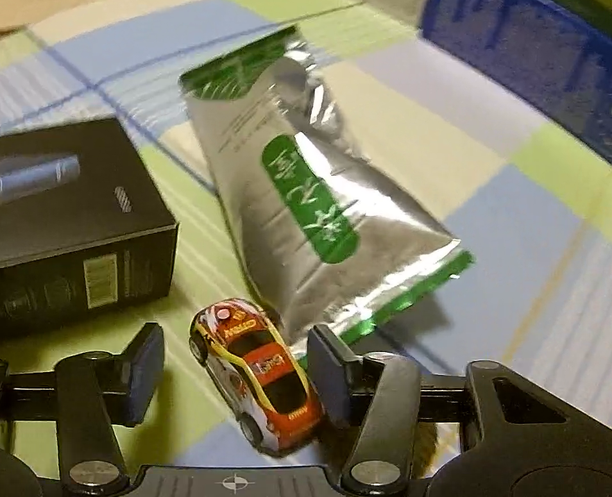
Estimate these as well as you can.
Estimate, in the real 3D scene, the distance from point [322, 306] to point [373, 419].
~10.3 cm
please estimate depth for point [364, 61]
35.0 cm from the camera.
Can you estimate how far point [364, 61] is from point [539, 44]?
About 14.8 cm apart.
How far away does point [373, 419] sit from the point where this was shot?
Approximately 7.5 cm.
is point [322, 306] nearer to camera compared to point [539, 44]
yes
